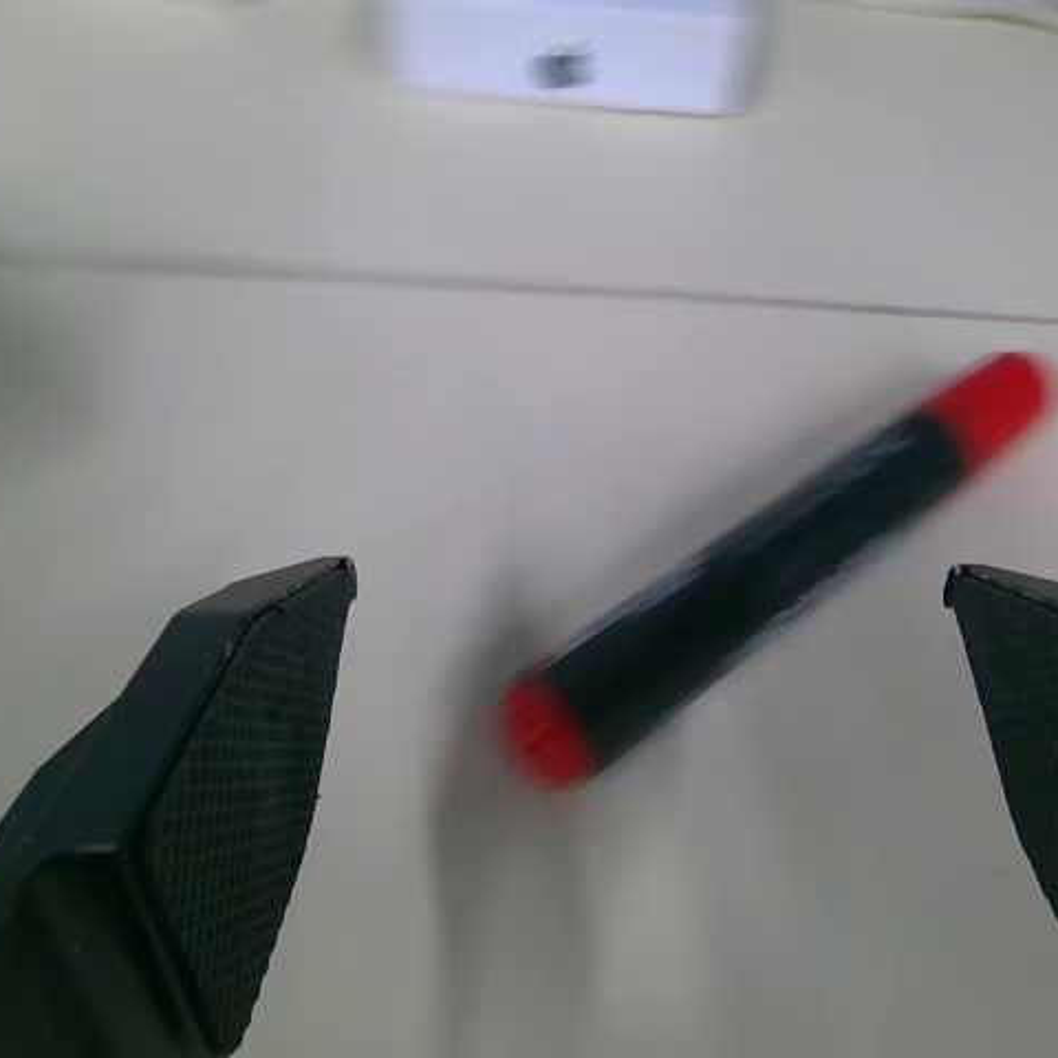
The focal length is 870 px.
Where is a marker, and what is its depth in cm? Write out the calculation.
Location: (781, 565)
Edge pixels: (746, 518), (810, 603)
Span in the image = √((810 - 746)² + (603 - 518)²) = 106 px
Physical span ≈ 1.8 cm
Depth = focal length · physical span / span in the image = 870 · 1.8 / 106 = 14.8 cm
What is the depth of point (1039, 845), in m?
0.081
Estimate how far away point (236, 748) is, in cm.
6.8
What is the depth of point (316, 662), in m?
0.087
